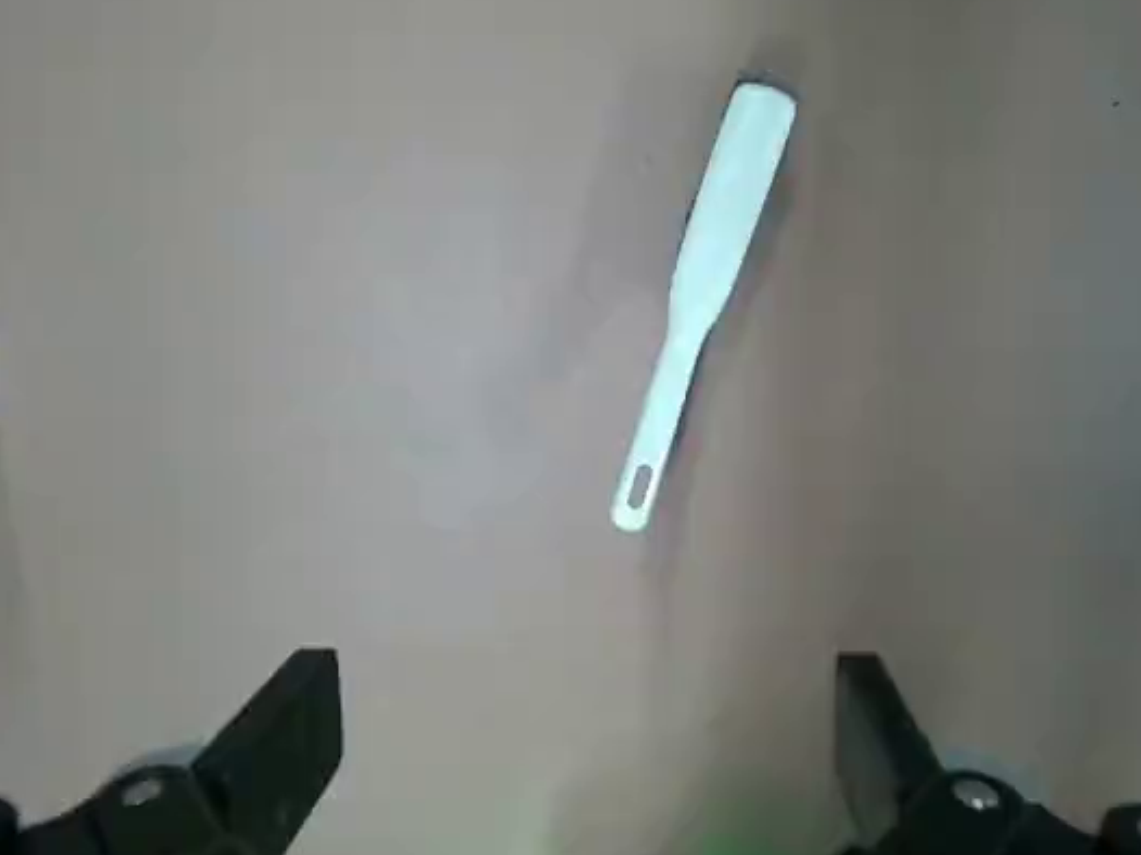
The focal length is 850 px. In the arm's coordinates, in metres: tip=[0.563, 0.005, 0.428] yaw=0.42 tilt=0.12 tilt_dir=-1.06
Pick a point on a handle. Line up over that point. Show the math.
Handle: at (656, 435)
Where the gripper would land: (628, 315)
Offset right in the picture ≈ 0.018 m
Offset up in the picture ≈ -0.064 m
Picture right, in the arm's axes = (cos(yaw), sin(yaw)) = (cos(0.42), sin(0.42)) = (0.913, 0.408)
Picture up, in the arm's axes = (-sin(yaw), cos(yaw)) = (-0.408, 0.913)
Move = offset right × picture right + offset up × picture up = 0.018 × (0.913, 0.408) + (-0.064) × (-0.408, 0.913) = (0.043, -0.051) m
Target = tip + move = (0.563, 0.005) + (0.043, -0.051) = (0.606, -0.046) m
Length of the move = √(0.043² + (-0.051)²) = 0.067 m
Lined up before the move (within 0.02 m)? 0.067 ≥ 0.02, so no
